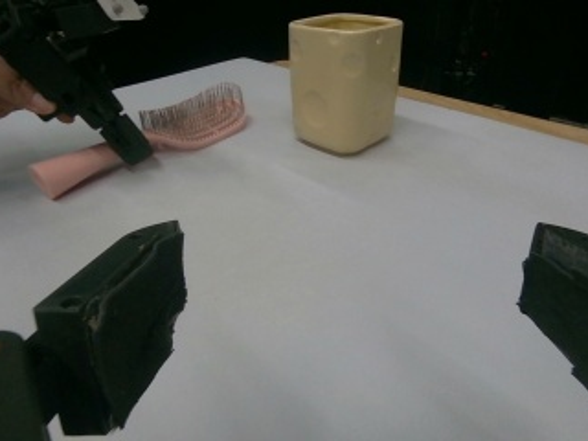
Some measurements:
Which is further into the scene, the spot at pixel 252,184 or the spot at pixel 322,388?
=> spot at pixel 252,184
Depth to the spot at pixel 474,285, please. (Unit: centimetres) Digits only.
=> 23
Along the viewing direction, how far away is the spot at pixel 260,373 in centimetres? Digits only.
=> 19
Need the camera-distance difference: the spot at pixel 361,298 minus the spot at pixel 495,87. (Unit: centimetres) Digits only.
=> -158
